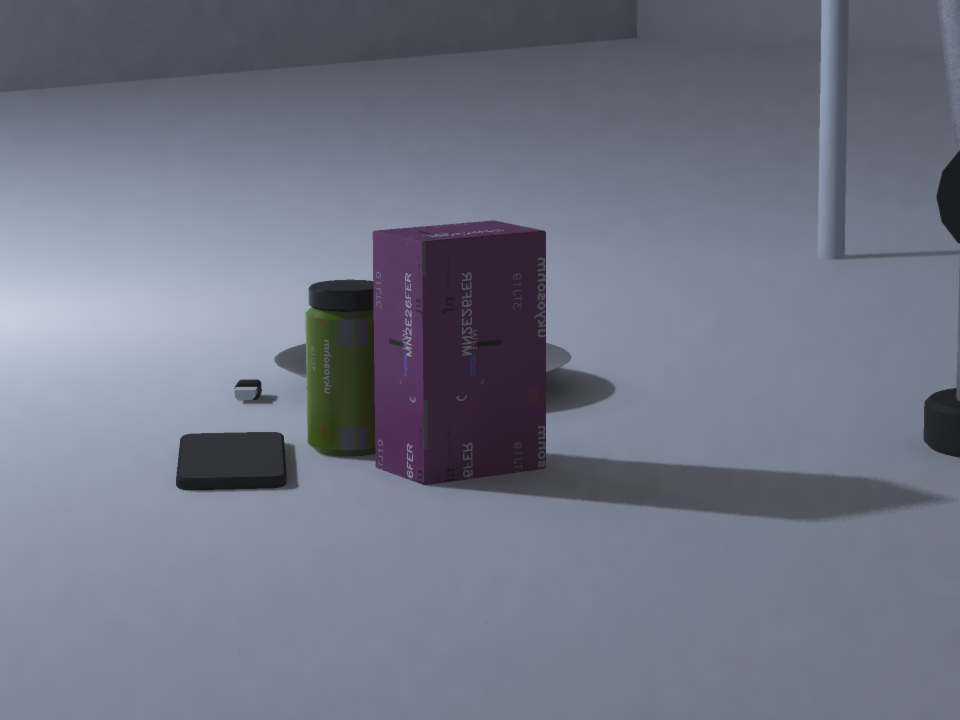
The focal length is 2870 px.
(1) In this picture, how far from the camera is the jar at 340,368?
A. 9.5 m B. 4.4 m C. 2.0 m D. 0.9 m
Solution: C
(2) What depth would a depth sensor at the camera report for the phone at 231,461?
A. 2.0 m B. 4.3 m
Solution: A
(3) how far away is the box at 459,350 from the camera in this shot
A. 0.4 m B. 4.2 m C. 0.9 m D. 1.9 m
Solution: D
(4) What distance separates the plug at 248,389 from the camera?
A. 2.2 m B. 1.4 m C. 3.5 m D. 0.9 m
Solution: A
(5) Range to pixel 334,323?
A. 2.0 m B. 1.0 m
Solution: A
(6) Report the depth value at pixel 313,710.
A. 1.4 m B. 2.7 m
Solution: A
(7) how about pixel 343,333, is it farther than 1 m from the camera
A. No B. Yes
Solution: B
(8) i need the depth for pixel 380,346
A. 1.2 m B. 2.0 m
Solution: B
